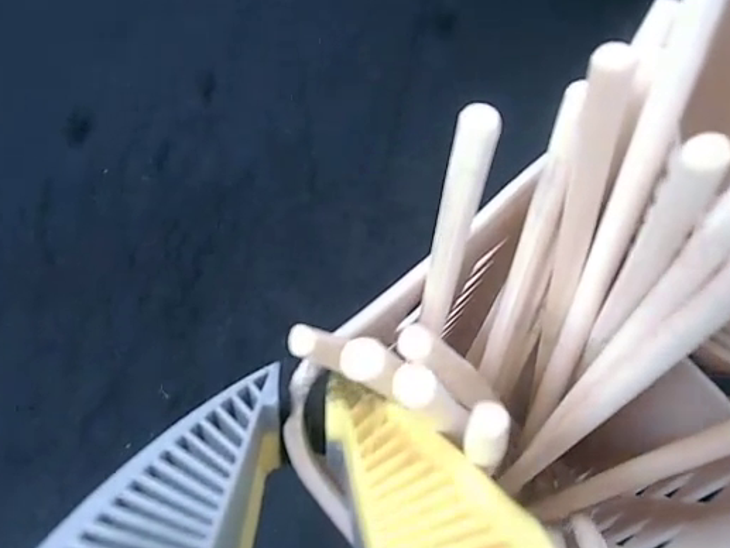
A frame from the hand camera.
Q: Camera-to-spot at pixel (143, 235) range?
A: 281 mm
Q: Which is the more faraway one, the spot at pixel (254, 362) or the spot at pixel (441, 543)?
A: the spot at pixel (254, 362)
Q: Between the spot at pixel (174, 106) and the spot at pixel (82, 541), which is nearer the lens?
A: the spot at pixel (82, 541)
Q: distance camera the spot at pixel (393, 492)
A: 97 mm
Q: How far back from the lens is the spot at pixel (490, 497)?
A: 91 mm
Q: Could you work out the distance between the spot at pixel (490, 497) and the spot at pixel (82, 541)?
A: 56 mm
